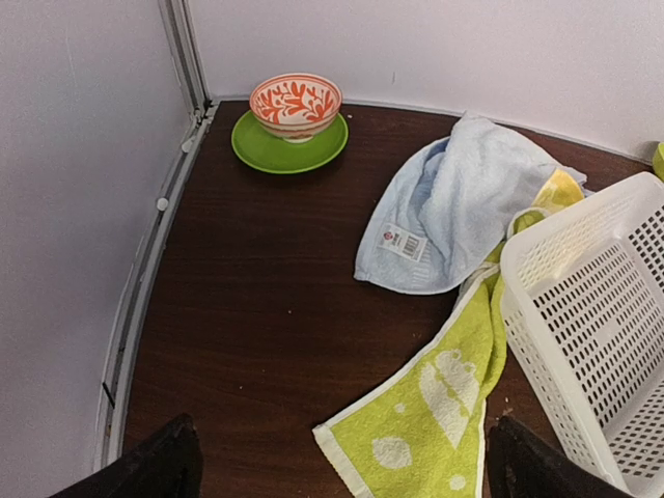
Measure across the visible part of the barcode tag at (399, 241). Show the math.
Real size: about 4.6 cm
Endpoints: (382, 233), (422, 251)
Size in the image = sqrt((422 - 382)^2 + (251 - 233)^2) = 44 px
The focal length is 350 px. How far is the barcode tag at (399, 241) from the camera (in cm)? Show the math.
Depth = focal length * real size / size in the image = 350 * 4.6 / 44 = 36.6 cm
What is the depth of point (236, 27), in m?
0.41
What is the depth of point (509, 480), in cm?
7.8
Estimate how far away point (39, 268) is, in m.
0.22
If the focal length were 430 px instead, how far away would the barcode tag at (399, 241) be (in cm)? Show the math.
Depth = focal length * real size / size in the image = 430 * 4.6 / 44 = 45.0 cm
